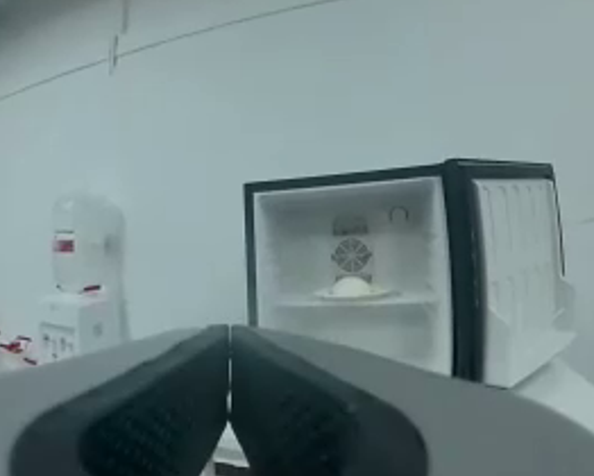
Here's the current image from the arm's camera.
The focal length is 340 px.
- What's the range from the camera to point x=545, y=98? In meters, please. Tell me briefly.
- Close to 1.15 m.
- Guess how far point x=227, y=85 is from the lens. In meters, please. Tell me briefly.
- Approximately 1.39 m.
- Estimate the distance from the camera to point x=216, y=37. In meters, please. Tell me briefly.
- About 1.40 m from the camera.
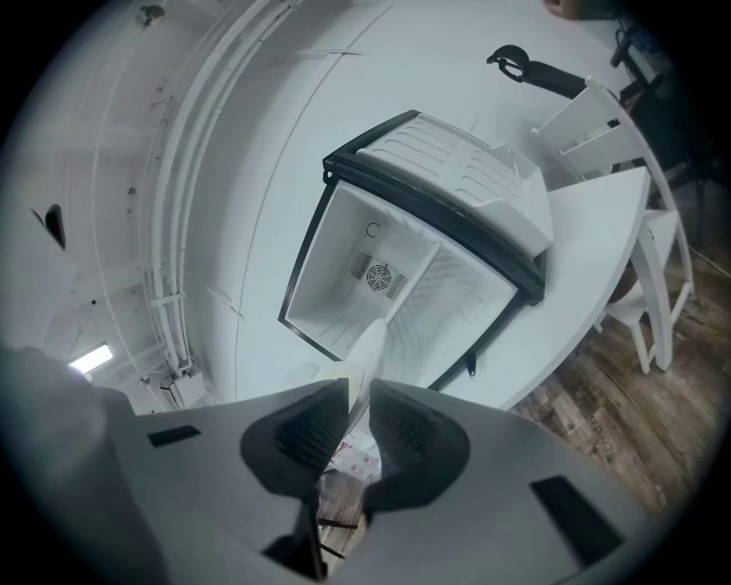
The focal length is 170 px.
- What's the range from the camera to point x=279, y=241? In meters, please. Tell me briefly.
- Close to 1.15 m.
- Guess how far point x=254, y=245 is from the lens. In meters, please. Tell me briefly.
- Approximately 1.24 m.
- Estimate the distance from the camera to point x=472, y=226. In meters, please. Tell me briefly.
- About 0.23 m from the camera.
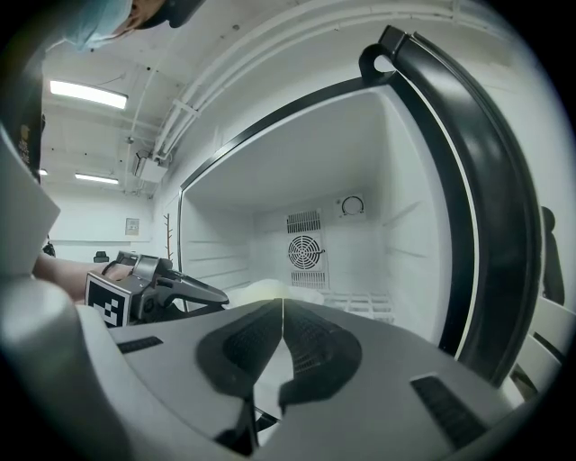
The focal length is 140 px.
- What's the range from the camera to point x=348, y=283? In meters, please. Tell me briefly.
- Close to 0.26 m.
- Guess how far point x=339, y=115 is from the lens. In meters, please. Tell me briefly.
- Approximately 0.10 m.
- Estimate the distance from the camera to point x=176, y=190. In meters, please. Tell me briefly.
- About 2.09 m from the camera.
